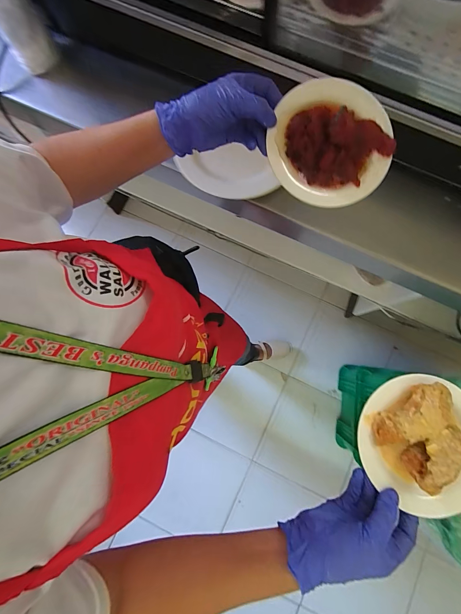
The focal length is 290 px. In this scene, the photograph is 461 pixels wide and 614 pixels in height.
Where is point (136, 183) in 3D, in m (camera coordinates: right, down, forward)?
(-0.331, -0.455, 1.043)

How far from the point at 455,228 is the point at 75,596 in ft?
2.604

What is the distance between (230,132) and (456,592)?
2184 millimetres

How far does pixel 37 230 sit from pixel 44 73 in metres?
0.648

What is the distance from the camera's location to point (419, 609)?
1.500 metres

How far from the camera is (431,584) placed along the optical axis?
1500mm

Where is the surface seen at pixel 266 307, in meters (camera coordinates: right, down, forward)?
(0.186, -0.012, 1.457)

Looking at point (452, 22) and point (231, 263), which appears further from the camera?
point (231, 263)

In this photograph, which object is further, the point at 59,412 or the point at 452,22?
the point at 452,22

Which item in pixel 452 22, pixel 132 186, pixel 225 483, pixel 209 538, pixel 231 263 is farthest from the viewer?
pixel 231 263

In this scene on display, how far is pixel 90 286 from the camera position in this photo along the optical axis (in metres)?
0.240

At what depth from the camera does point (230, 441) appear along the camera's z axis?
4.506 ft

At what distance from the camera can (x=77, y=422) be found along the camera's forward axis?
0.221 metres

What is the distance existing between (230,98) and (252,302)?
3.862 feet

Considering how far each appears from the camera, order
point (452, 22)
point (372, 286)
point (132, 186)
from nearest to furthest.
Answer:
1. point (452, 22)
2. point (372, 286)
3. point (132, 186)

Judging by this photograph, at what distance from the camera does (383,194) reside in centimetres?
60.7

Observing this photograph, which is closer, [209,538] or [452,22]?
[209,538]

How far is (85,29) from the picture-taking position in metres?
0.597

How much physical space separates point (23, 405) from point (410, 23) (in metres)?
0.724

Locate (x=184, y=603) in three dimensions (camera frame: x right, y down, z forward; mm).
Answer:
(-43, 288, 309)

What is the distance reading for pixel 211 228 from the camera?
108.6 centimetres

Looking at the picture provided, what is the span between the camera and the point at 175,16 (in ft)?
1.563

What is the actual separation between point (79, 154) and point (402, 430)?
1.623 ft
